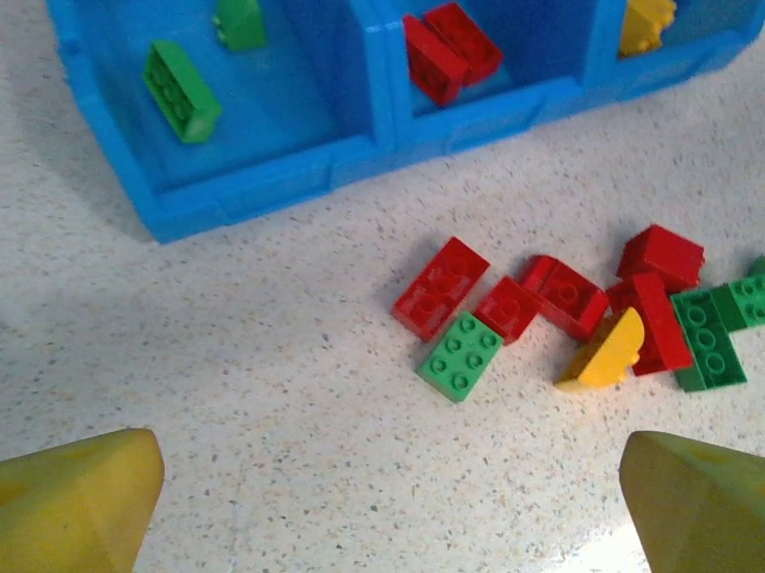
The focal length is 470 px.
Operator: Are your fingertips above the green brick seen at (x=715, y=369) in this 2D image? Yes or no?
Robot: No.
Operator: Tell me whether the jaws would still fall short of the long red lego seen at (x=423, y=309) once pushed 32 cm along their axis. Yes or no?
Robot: No.
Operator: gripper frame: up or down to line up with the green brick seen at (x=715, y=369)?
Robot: Down.
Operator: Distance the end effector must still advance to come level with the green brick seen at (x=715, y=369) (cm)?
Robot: 17.9 cm.
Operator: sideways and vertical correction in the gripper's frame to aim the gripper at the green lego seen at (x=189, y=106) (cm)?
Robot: 13.3 cm left and 4.0 cm up.
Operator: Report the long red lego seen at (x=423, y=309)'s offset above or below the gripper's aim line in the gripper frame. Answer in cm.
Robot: 7.2 cm down.
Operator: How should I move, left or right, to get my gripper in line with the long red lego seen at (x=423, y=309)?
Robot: Right.
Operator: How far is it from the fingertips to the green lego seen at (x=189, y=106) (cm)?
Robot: 28.9 cm.
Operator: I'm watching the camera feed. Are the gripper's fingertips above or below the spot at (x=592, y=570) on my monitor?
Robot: Above.
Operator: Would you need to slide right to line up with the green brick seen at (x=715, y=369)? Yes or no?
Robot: Yes.
